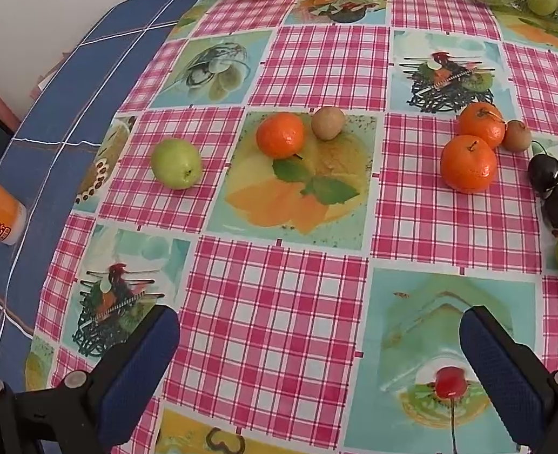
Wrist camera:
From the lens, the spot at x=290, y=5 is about 0.352 m away.
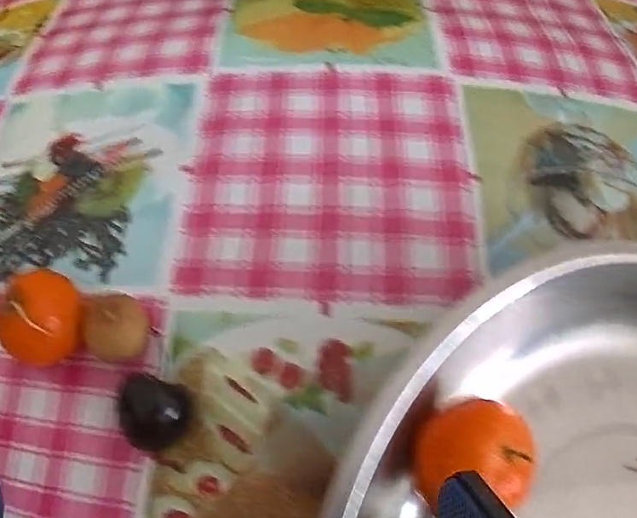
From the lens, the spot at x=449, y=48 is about 0.263 m away.
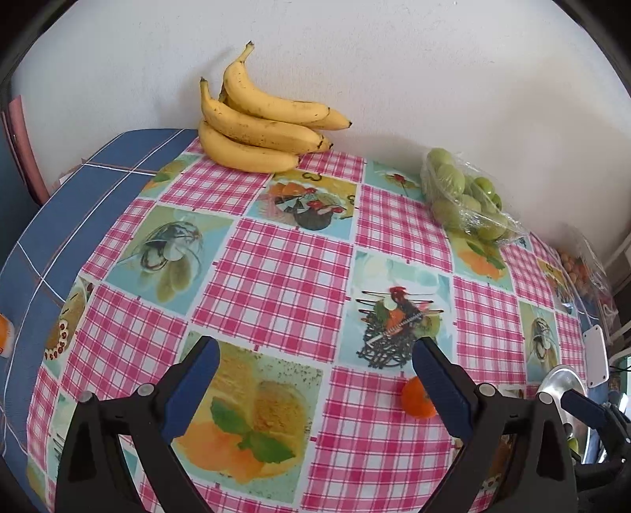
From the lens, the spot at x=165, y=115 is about 0.355 m away.
